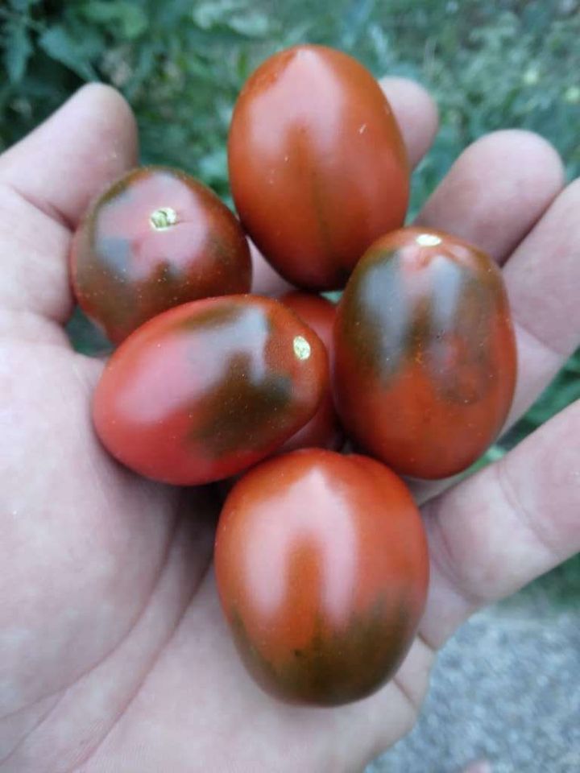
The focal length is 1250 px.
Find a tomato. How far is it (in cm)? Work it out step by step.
Pixel: (321, 574)
Edges: (314, 448), (329, 704)
Size in pixels = sqrt((329 - 314)^2 + (704 - 448)^2) = 256 px
Physical size: about 5.0 cm
Depth = focal length * physical size / size in pixels = 1250 * 5.0 / 256 = 24.4 cm
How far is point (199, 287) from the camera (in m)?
0.266
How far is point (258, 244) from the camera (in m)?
0.284
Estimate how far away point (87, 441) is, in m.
0.262
